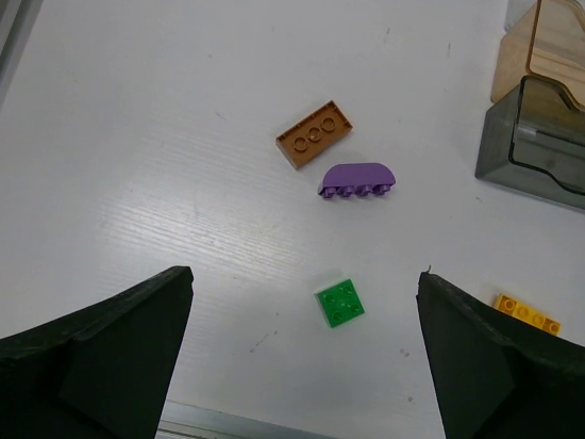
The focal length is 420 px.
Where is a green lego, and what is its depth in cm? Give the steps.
Location: (338, 301)
Opposite edges: (332, 286), (348, 320)
Size in the image = sqrt((348 - 332)**2 + (320 - 286)**2) = 38 px
Real size ~ 3.1 cm
Depth = focal length * real size / size in the image = 420 * 3.1 / 38 = 34.3 cm
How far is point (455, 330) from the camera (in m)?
0.107
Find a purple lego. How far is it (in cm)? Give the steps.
Location: (346, 180)
Opposite edges: (323, 182), (394, 177)
Size in the image = sqrt((394 - 323)**2 + (182 - 177)**2) = 71 px
Real size ~ 6.1 cm
Depth = focal length * real size / size in the image = 420 * 6.1 / 71 = 36.1 cm
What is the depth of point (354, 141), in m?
0.387
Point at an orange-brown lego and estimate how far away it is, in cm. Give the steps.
Location: (324, 127)
Opposite edges: (285, 154), (342, 114)
Size in the image = sqrt((342 - 285)**2 + (154 - 114)**2) = 70 px
Real size ~ 6.5 cm
Depth = focal length * real size / size in the image = 420 * 6.5 / 70 = 39.0 cm
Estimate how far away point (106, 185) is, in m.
0.351
